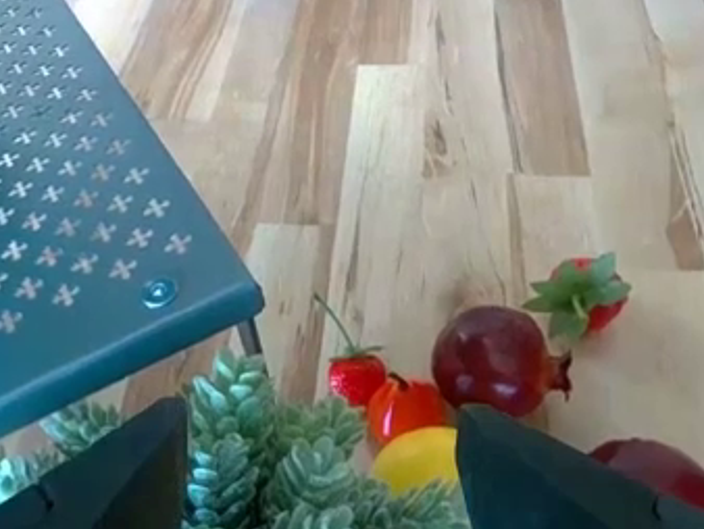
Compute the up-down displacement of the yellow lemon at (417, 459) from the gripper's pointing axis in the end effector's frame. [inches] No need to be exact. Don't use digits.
down three inches
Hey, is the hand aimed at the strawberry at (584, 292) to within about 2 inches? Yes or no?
no
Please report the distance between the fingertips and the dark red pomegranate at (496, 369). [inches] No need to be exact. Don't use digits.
seven inches
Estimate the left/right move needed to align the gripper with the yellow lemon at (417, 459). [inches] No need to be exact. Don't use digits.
right two inches
